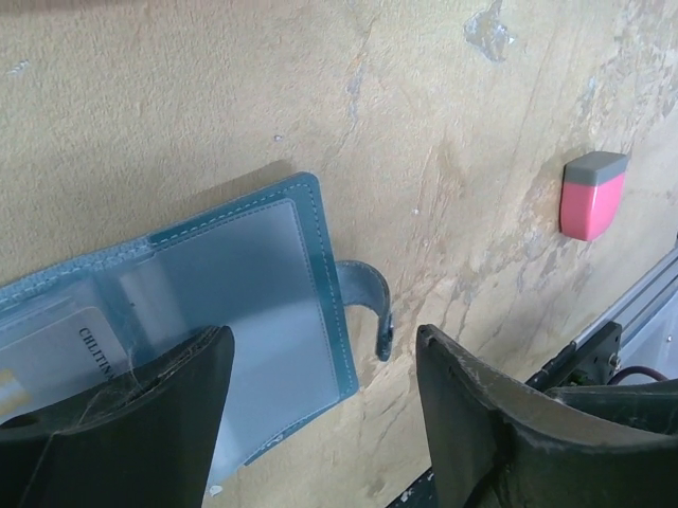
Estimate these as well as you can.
### How far does the camera sit from pixel column 15, row 141?
11.0 cm

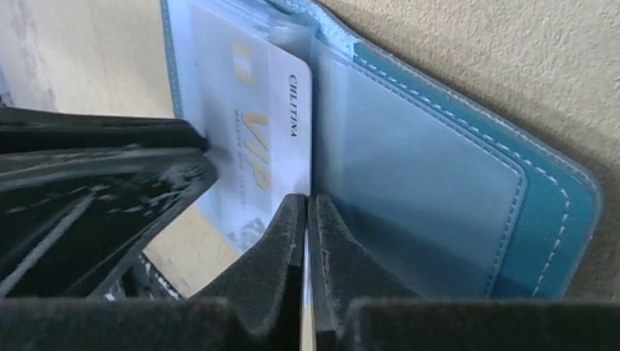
### How far does the camera sit from pixel column 188, row 135?
17.4 cm

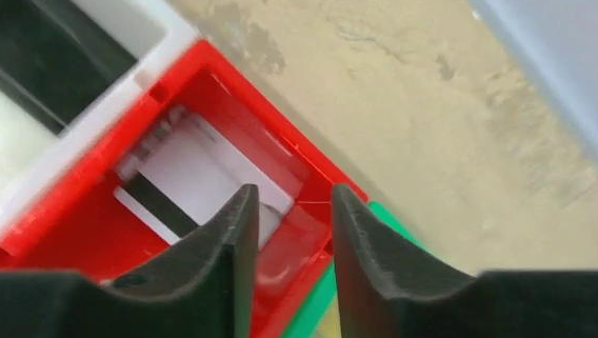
### How far does the camera sit from pixel column 401, row 239?
9.7 cm

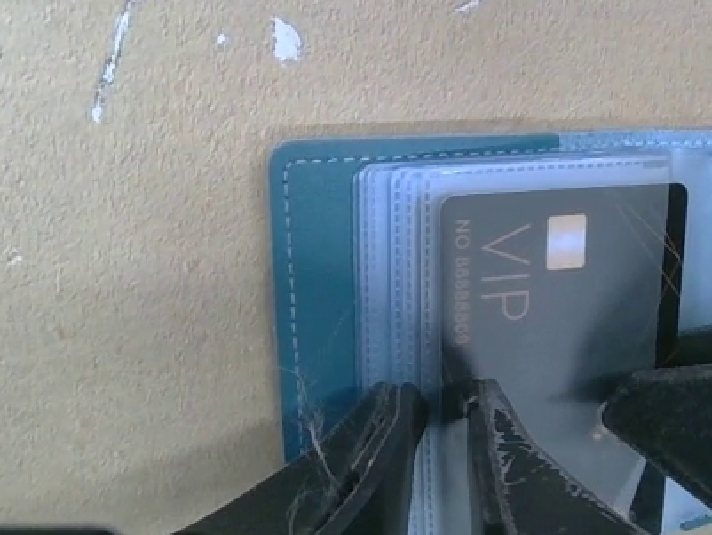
### How far does the camera sit from pixel column 476, row 125?
15.1 cm

